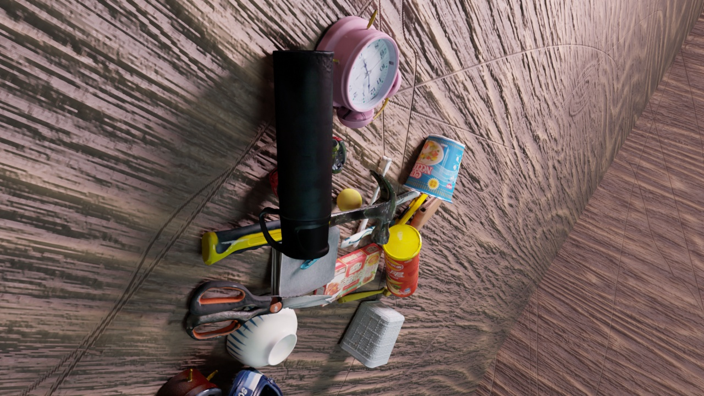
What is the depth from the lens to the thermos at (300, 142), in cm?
59.6
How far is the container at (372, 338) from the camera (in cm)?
107.1
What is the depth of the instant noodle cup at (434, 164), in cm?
93.9
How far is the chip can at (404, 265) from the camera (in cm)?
99.8
